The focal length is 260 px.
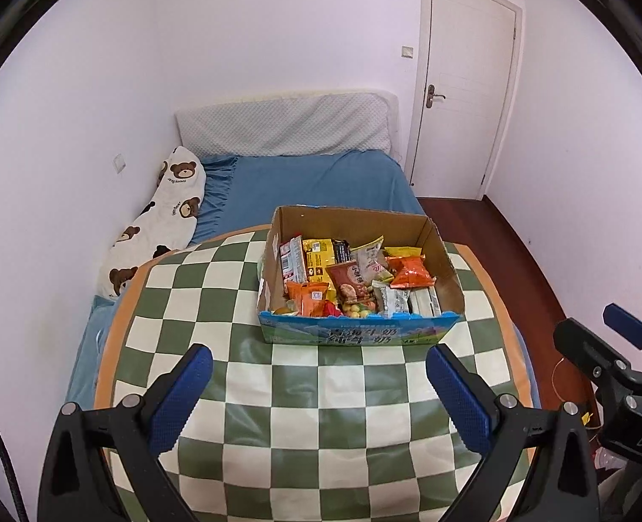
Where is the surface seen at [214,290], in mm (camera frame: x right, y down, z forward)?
(-219, 60, 501)

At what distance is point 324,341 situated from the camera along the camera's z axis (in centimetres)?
43.7

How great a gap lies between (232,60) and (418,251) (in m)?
1.688

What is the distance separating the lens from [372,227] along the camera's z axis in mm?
565

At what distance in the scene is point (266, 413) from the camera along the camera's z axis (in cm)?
37.6

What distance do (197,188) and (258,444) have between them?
4.721ft

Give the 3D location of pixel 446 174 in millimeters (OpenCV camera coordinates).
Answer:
(1099, -759, 2011)

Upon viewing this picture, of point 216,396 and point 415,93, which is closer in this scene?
point 216,396

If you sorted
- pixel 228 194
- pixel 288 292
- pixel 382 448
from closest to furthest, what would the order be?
1. pixel 382 448
2. pixel 288 292
3. pixel 228 194

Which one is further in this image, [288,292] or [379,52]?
[379,52]

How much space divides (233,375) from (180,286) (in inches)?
9.15

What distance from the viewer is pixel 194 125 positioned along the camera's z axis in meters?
1.487

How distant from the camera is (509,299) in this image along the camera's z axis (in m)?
1.417

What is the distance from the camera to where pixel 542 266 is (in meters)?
1.486

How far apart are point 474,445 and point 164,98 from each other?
6.379 feet

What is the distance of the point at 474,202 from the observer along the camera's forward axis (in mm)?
2161

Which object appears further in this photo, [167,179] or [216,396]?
[167,179]

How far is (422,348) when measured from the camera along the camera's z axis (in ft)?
1.488

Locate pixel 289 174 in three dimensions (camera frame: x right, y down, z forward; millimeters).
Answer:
(-209, -574, 1666)

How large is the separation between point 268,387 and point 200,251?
376 millimetres

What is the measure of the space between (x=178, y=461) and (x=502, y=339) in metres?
0.684

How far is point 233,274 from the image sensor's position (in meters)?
0.529

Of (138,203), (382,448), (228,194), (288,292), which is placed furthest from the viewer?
(228,194)
